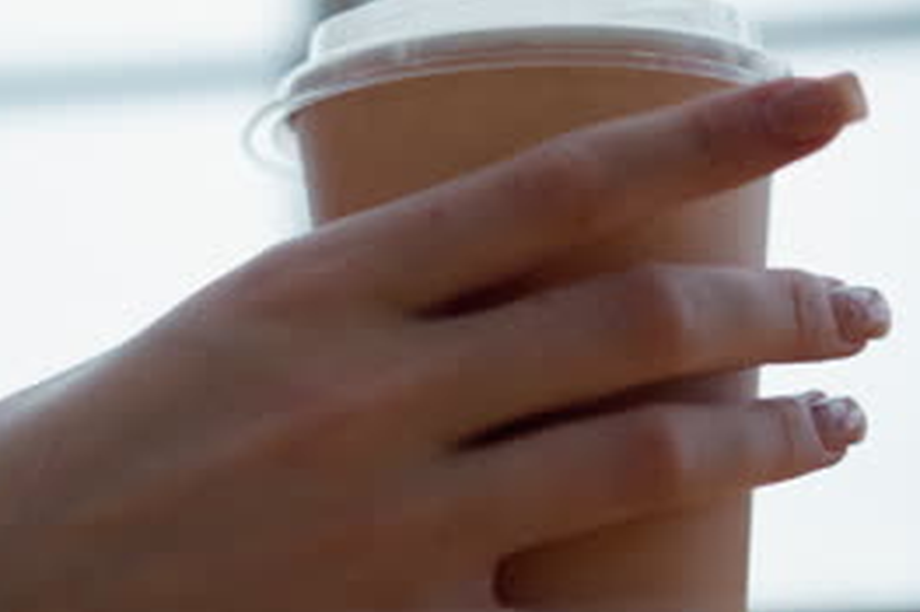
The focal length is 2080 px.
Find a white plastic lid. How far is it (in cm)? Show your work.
Location: (512, 43)
Endpoints: (253, 120), (736, 15)
Size in the image = √((736 − 253)² + (120 − 15)²) = 494 px
Physical size ≈ 8.5 cm
Depth = focal length × physical size / size in the image = 2080 × 8.5 / 494 = 35.8 cm
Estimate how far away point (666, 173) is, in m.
0.313
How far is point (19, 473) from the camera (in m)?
0.325
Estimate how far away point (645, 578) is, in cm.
34.4
